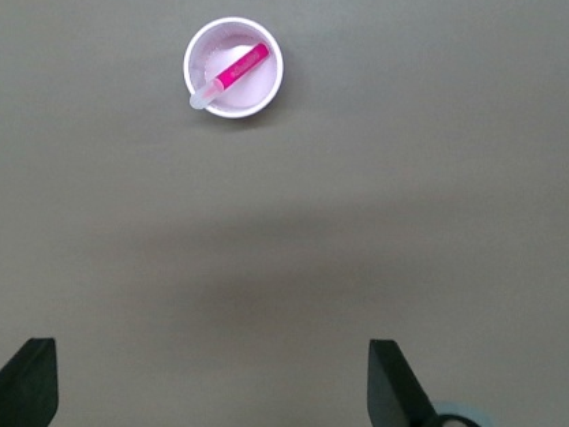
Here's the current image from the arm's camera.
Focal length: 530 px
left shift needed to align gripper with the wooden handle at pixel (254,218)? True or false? I don't see any wooden handle in this image.
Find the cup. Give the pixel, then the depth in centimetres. (265,93), 54 cm
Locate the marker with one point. (242,70)
